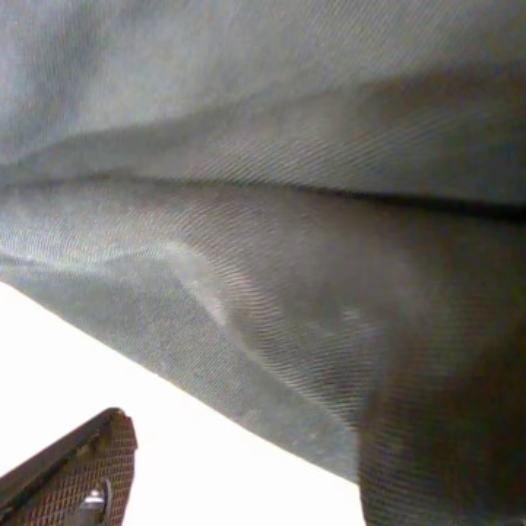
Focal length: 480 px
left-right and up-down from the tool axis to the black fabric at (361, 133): 14 mm right, 54 mm up
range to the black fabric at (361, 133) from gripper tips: 63 mm
